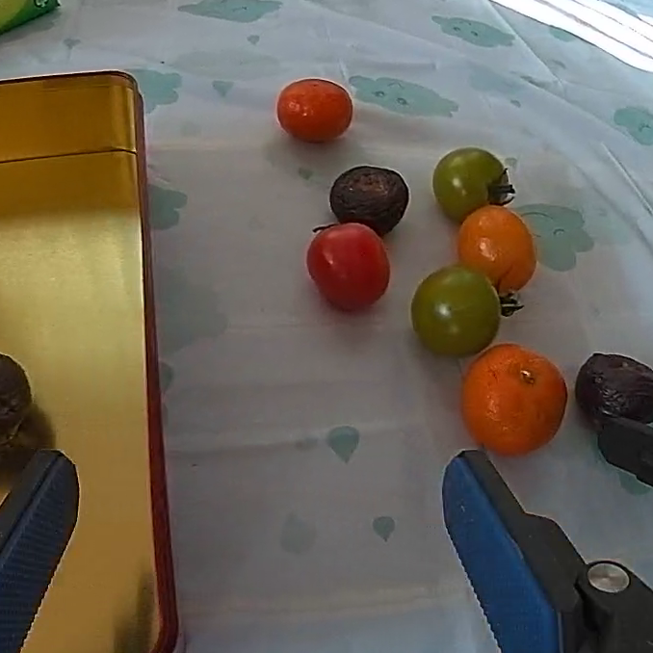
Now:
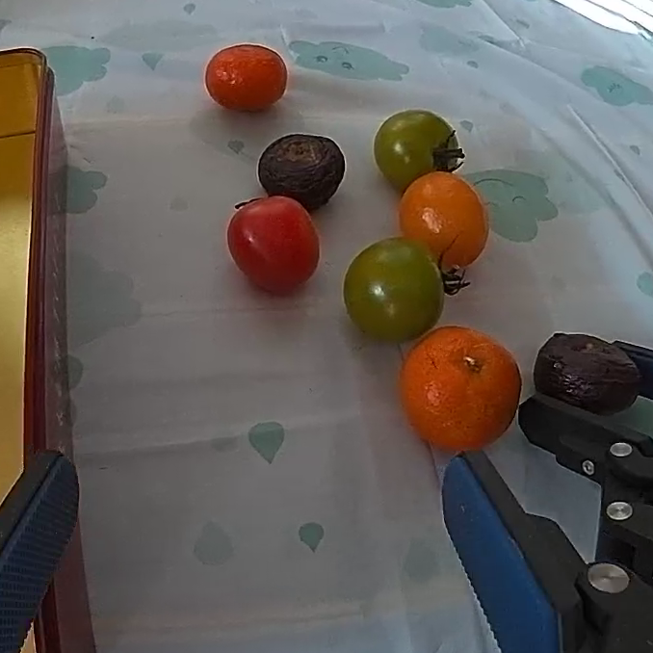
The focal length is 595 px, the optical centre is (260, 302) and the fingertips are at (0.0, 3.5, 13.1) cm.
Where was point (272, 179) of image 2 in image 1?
[344, 207]
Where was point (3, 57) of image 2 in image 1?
[92, 78]
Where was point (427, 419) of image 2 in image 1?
[486, 425]
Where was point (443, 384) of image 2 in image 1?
[502, 394]
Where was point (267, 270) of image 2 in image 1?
[343, 289]
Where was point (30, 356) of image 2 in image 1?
[151, 358]
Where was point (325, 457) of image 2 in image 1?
[395, 457]
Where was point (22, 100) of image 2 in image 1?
[112, 120]
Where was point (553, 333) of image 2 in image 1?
[592, 353]
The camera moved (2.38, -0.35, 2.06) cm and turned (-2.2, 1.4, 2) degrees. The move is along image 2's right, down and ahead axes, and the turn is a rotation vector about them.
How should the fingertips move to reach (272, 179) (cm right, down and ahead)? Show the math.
Match in image 1: (344, 207)
Lens distortion: small
Without the rotation = (344, 207) rotated by (2.2, -1.4, -2) degrees = (326, 181)
Shift in x = 326 - 272 = 54 px
Pixels from centre = 326 - 260 = 66 px
Depth = (focal length * move right - pixels from centre * move ahead) / shift = (595 * 2.38 - 66 * 2.06) / 54 = (1416.1 - 135.96) / 54 = 1280.14 / 54 = 23.7 cm
Right of the camera = (x - centre x) * depth / focal length = (272 - 260) * 23.7 / 595 = 0.5 cm
Down from the camera = (y - centre y) * depth / focal length = (179 - 302) * 23.7 / 595 = -4.9 cm
Offset = (right, down, depth) - fingertips = (0.5, -4.9, 23.7) - (0.0, 3.5, 13.1) = (0.5, -8.4, 10.6) cm
Is that point where the fingertips would close? no
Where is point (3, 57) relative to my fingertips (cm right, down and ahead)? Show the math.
Match in image 1: (92, 78)
Lens distortion: too large to triangulate
Depth by eye ≈ 21.7 cm
Right of the camera ≈ -10.8 cm
Down from the camera ≈ -10.3 cm
Offset = (right, down, depth) - fingertips = (-10.8, -10.3, 21.7) - (0.0, 3.5, 13.1) = (-10.8, -13.8, 8.6) cm
Is that point where the fingertips would close? no
